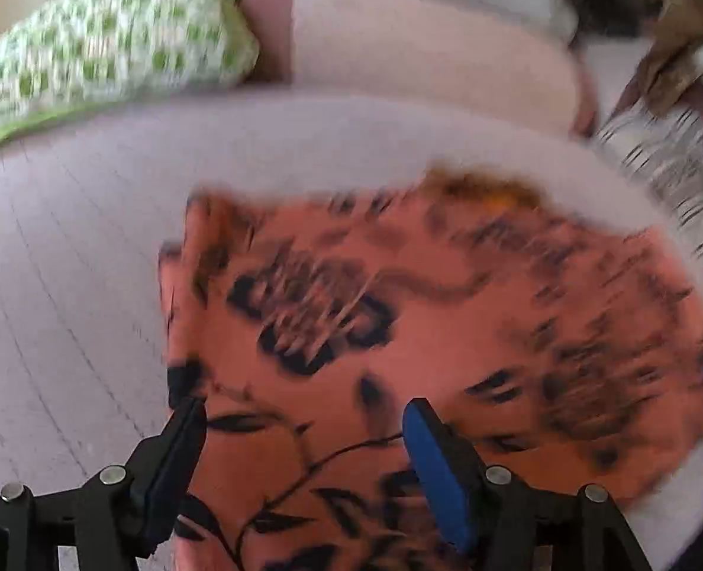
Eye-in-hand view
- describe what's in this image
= A two-fingered gripper is over an orange cloth with dark floral print lying on a pale surface, with a patterned cushion behind it and some motion blur.
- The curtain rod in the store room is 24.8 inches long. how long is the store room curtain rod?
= 24.8 inches
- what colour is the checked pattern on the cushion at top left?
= Green and white
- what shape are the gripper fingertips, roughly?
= Narrow with rounded tips
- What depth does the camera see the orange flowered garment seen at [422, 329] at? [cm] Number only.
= 18.6
